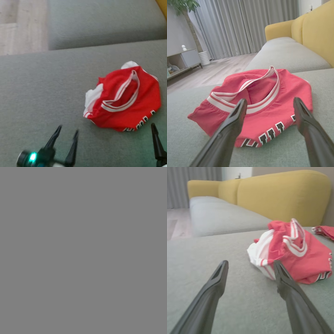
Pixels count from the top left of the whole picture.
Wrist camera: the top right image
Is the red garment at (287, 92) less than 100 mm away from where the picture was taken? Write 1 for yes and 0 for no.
0
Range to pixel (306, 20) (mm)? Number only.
1235
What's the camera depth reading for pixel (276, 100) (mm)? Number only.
245
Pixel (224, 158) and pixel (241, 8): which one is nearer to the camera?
pixel (224, 158)
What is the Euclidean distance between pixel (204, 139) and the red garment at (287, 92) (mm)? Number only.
203
